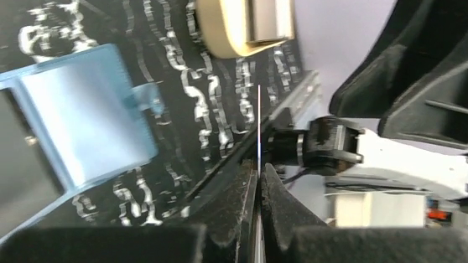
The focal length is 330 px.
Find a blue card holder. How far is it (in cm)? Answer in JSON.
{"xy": [79, 103], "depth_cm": 24.1}
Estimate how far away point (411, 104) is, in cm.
17.7
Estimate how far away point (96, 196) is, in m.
0.280
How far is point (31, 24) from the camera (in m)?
0.235
